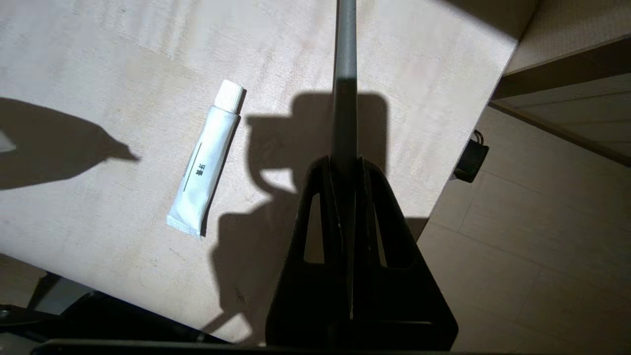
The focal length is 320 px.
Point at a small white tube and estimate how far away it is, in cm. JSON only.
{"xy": [206, 162], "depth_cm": 13.9}
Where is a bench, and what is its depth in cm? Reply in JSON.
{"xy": [98, 50], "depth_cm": 14.1}
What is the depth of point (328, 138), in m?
0.152
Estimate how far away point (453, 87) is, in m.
0.153
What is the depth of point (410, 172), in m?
0.157
